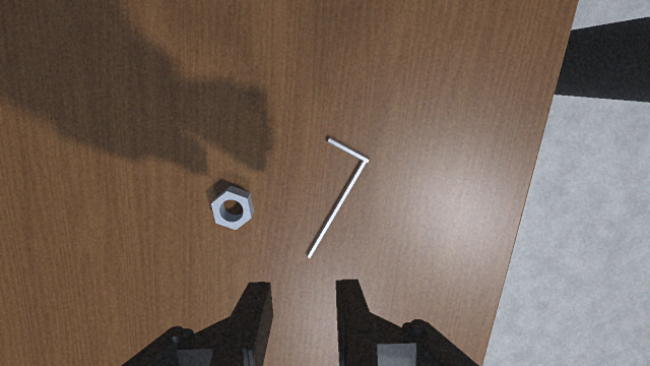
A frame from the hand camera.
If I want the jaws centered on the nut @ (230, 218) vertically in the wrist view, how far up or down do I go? up by 0.1 centimetres
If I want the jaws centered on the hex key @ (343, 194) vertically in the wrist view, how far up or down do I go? up by 1.3 centimetres
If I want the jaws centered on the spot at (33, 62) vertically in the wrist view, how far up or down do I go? up by 8.2 centimetres
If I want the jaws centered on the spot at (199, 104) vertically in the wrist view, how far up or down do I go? up by 6.2 centimetres
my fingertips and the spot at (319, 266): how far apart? roughly 8.7 centimetres
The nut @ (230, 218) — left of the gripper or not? yes
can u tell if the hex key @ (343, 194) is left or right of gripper right
